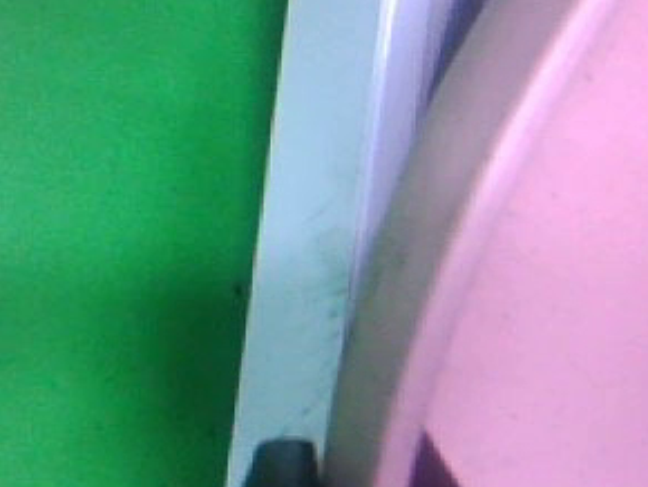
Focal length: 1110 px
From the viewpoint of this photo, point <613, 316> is 12.8cm away.
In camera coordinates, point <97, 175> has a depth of 18.8cm.
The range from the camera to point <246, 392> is 17.8cm.
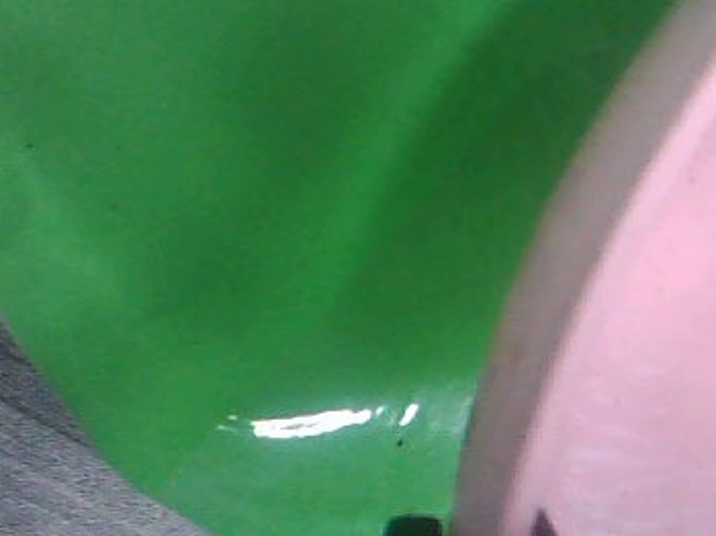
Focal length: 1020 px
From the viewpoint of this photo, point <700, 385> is 12.2cm away.
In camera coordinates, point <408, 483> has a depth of 23.0cm.
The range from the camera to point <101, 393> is 19.7cm.
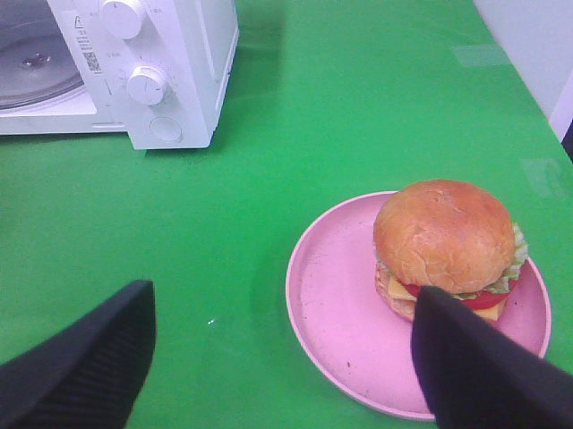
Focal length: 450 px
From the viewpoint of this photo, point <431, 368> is 11.2cm away.
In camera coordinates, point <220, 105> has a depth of 57.1cm.
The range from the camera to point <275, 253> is 43.1cm.
